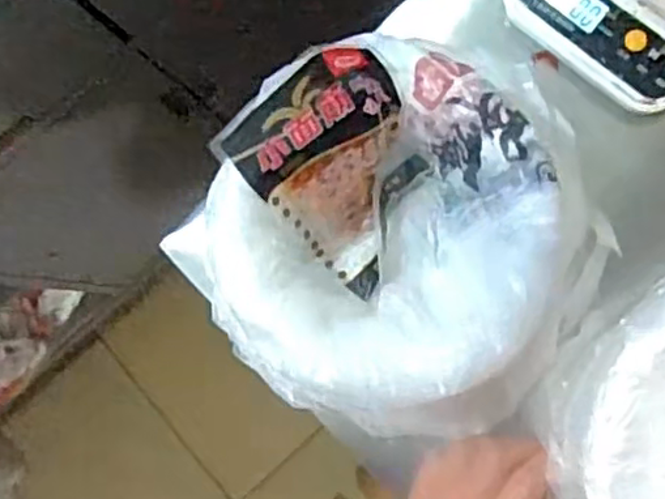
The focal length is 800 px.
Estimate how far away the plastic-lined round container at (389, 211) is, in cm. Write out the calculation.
Edges: (525, 70), (290, 405)
Real span ≈ 23.5 cm
Span in the image = √((525 - 290)² + (405 - 70)²) = 409 px
Distance = focal length · real span / span in the image = 800 · 23.5 / 409 = 46.0 cm
